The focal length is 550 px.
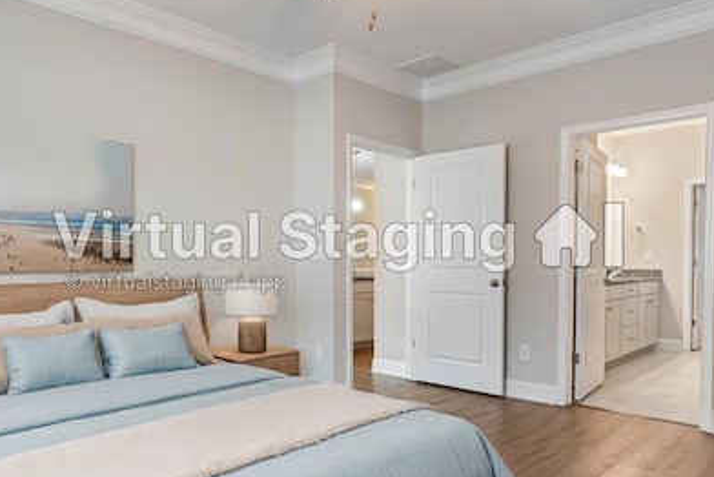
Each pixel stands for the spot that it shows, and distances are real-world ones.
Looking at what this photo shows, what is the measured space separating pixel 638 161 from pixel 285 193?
16.3ft

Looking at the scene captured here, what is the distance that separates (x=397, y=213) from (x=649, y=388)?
273 centimetres

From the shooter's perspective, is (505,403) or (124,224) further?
(505,403)

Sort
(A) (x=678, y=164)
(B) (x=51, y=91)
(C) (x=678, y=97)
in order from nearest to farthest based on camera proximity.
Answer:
1. (B) (x=51, y=91)
2. (C) (x=678, y=97)
3. (A) (x=678, y=164)

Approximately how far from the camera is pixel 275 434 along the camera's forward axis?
6.32 ft

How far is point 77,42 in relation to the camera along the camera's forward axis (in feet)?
11.2

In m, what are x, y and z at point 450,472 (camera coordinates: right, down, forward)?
(0.34, 0.85, 1.99)

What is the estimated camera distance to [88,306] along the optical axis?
321cm

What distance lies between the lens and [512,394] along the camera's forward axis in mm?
4620

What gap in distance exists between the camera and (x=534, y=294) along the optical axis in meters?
4.54

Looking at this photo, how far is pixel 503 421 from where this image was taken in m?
3.97

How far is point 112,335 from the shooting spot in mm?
2902

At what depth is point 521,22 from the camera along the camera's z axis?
12.8 feet

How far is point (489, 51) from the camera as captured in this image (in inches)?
174

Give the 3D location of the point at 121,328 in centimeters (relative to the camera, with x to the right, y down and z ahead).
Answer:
(-130, 50, 300)

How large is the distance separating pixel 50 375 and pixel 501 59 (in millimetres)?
3946

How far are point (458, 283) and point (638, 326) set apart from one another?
2.79m

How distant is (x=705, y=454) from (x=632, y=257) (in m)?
4.33

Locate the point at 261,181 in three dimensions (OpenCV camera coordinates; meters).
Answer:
(-0.77, -0.46, 4.42)

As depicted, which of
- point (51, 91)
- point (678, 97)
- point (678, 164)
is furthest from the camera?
point (678, 164)

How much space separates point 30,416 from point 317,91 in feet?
10.6

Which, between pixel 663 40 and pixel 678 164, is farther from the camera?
pixel 678 164
